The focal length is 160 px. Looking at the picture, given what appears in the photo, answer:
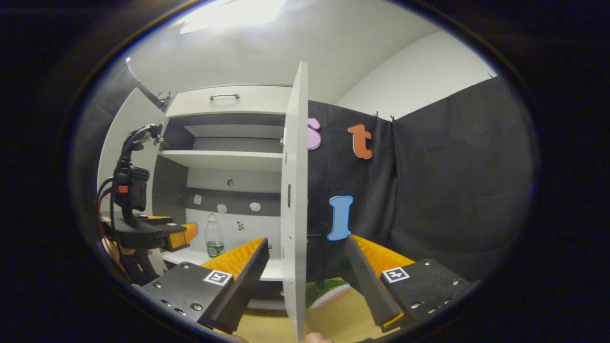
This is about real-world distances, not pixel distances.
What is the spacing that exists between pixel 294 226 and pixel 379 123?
1.137 metres

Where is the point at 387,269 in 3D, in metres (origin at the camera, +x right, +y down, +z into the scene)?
(0.056, 0.074, 0.075)

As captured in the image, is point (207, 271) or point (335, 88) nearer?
point (207, 271)

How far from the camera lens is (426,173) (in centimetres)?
71.5

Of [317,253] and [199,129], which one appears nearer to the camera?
[199,129]

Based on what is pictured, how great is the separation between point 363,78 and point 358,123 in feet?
3.761

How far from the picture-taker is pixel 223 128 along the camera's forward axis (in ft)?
1.702

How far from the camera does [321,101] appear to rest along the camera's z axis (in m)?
2.036

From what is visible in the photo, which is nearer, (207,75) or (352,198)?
(352,198)

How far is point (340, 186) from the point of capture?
83.1 centimetres

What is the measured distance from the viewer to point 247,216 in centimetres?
65.5

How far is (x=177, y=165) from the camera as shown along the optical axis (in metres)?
0.476

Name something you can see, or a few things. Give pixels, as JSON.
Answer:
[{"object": "bottle", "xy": [214, 235]}]

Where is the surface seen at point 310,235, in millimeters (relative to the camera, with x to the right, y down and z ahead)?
(27, 359, 740)

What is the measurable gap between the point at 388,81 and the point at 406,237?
1.570m

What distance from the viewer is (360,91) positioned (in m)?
1.509

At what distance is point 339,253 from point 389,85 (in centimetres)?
169.0

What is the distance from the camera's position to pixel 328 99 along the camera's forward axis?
199.2cm
